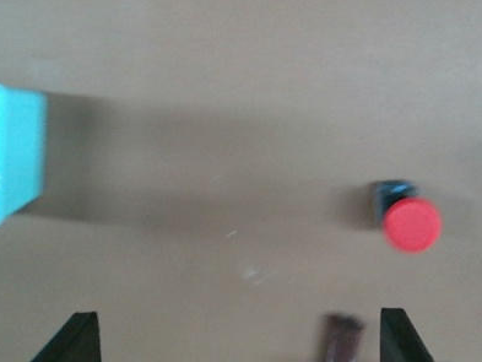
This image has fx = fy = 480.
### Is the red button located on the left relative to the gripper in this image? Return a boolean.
false

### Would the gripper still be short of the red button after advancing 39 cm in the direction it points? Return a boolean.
false

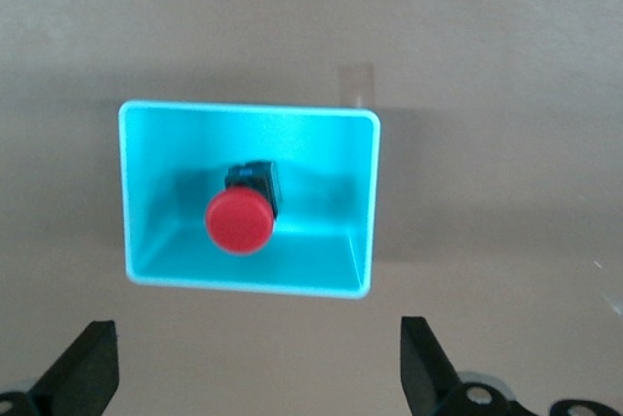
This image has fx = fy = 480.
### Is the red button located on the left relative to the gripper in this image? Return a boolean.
true

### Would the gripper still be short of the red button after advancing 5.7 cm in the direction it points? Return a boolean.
true

